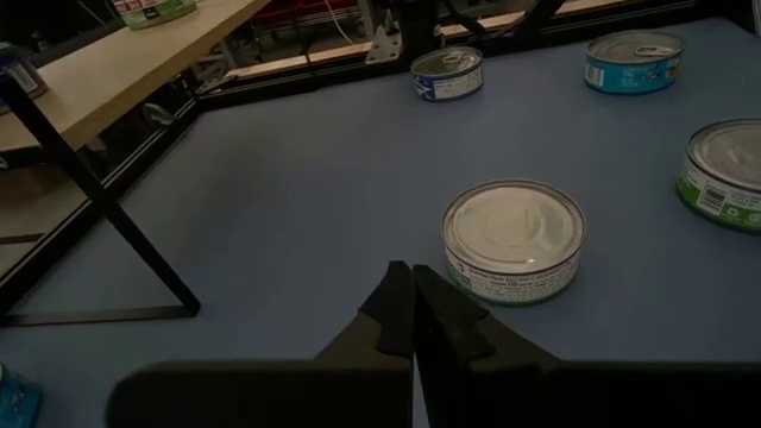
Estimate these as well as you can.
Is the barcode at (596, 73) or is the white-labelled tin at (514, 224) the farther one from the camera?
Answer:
the barcode
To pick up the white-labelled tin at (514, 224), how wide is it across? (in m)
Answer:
approx. 0.078 m
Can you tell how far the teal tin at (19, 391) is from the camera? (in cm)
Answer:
approx. 24.2 cm
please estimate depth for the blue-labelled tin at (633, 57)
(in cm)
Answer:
approx. 36.8 cm
